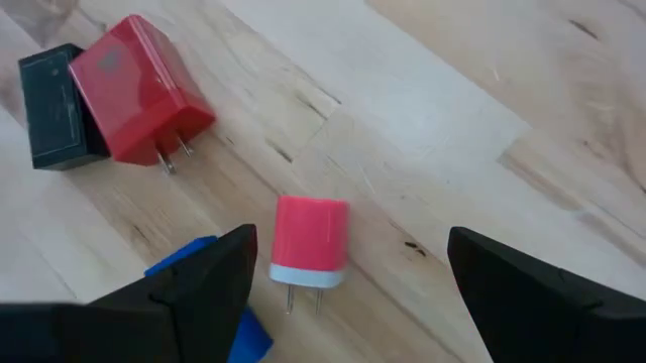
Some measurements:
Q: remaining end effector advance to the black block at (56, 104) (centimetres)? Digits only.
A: 8.0
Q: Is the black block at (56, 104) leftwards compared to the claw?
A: yes
